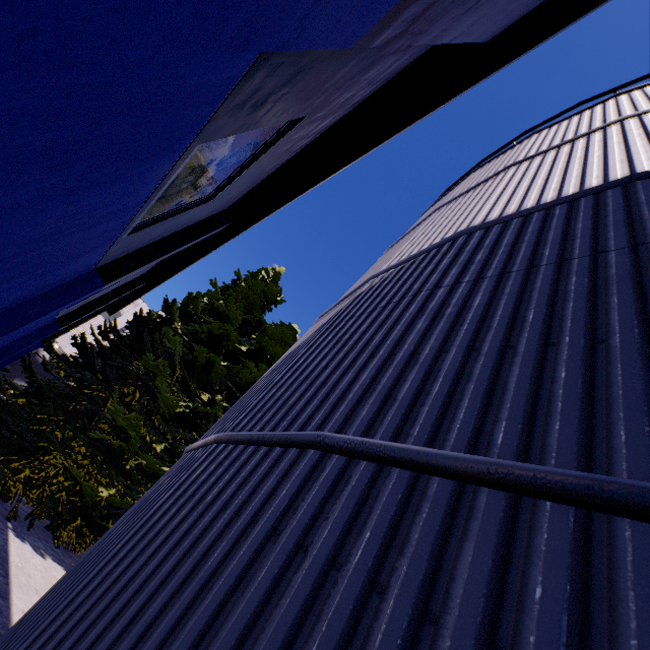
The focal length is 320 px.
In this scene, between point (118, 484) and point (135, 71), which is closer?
point (135, 71)

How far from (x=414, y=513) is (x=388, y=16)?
10.9 feet

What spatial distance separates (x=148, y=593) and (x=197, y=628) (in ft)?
1.84

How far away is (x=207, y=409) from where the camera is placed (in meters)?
13.1

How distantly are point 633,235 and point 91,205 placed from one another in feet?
18.7

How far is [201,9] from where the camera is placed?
1388 millimetres

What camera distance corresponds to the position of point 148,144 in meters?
3.60

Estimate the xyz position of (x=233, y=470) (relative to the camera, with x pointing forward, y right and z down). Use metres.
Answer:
(2.22, -0.63, 1.00)

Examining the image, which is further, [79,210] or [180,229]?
[180,229]

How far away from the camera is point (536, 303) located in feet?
6.46

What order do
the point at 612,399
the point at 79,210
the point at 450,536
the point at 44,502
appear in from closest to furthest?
1. the point at 450,536
2. the point at 612,399
3. the point at 79,210
4. the point at 44,502

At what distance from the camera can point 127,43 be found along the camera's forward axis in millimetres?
1338

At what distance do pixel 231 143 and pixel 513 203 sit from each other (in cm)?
456

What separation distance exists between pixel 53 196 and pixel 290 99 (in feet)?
10.9

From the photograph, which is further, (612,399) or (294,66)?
(294,66)

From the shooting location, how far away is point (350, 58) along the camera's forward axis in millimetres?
4492

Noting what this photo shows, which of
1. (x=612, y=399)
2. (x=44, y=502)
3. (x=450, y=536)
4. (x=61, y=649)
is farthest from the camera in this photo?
(x=44, y=502)

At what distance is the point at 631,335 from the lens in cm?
143

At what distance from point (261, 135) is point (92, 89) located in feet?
14.2

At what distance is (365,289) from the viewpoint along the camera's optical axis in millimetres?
4543

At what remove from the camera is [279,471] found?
1.84 meters

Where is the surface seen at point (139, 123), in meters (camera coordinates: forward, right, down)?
(3.07, -1.75, -1.91)

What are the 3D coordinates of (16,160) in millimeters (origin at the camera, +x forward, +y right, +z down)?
(2592, -2458, -1308)
